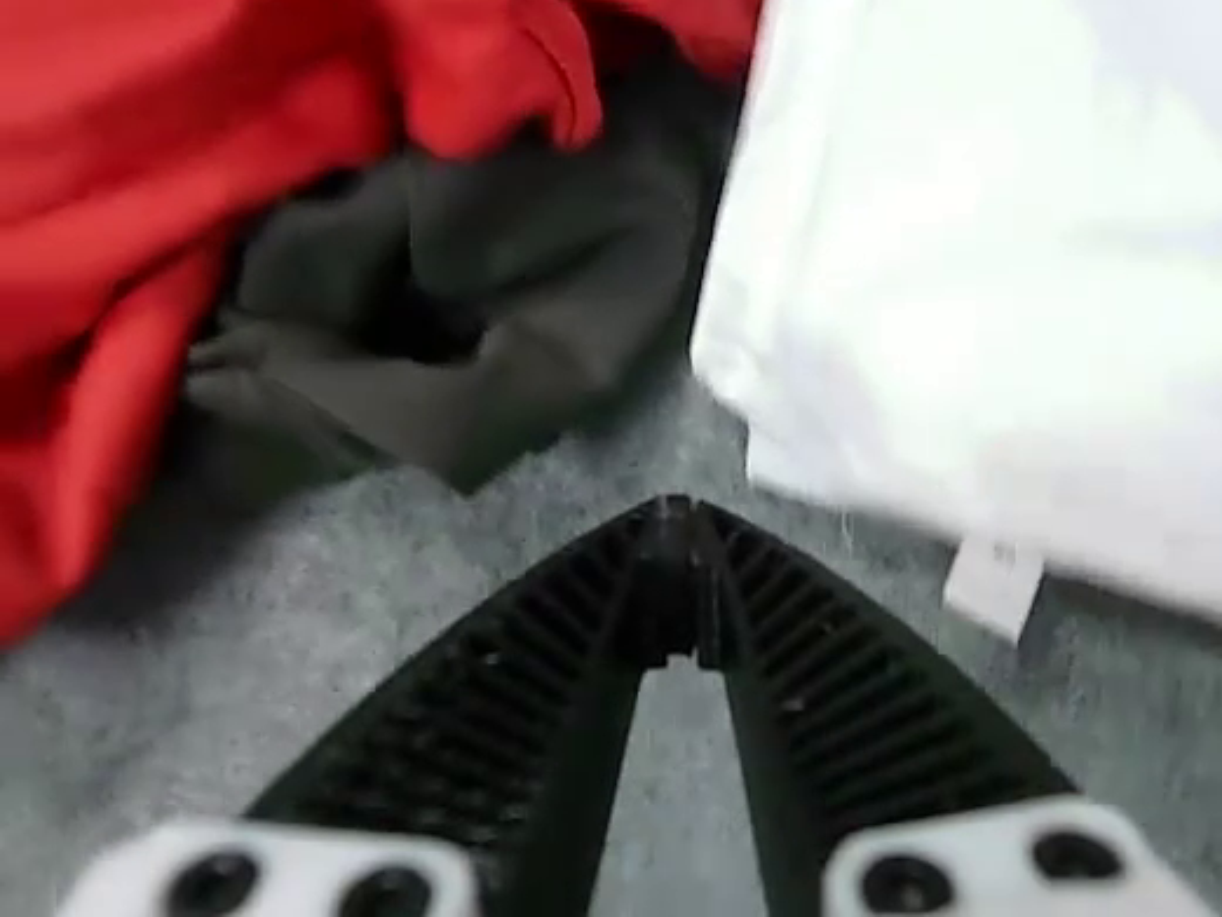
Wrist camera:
Could you tell me the width of the olive-grey garment located at (430, 313)? Tell me briefly.
Answer: About 5.6cm, judging by the image.
how long is the olive-grey garment located at (430, 313) actually, not in the image
Tell me briefly.
Answer: I'd guess 10.4cm.
The small tag: how wide? Tell me briefly.
Answer: 1.6cm
Give me the depth of the small tag. Tell me briefly.
Answer: 19.6cm from the camera.
